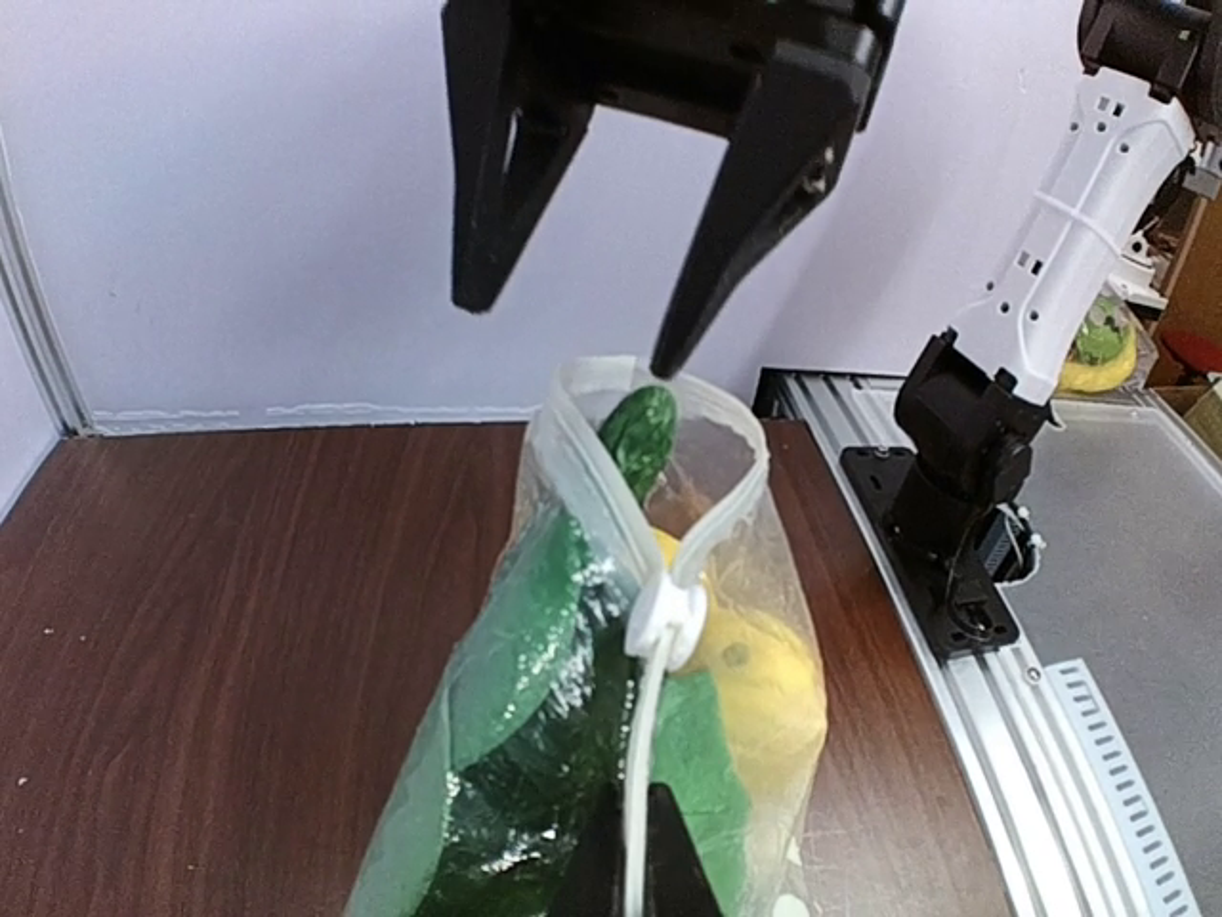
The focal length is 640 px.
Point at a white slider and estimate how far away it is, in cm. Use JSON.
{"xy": [671, 621], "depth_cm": 10.3}
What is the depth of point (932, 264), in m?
0.528
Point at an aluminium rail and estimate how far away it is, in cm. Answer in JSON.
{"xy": [1043, 780], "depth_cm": 29.0}
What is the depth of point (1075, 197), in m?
0.262
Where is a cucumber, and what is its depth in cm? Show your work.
Location: (636, 436)
Endpoints: (607, 418), (670, 455)
Size in the image = sqrt((670 - 607)^2 + (455 - 418)^2) = 73 px
Actual size: about 1.6 cm
Depth = focal length * actual size / size in the image = 640 * 1.6 / 73 = 14.0 cm
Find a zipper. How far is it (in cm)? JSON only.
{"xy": [640, 765], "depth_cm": 8.4}
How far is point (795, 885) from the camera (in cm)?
25.4
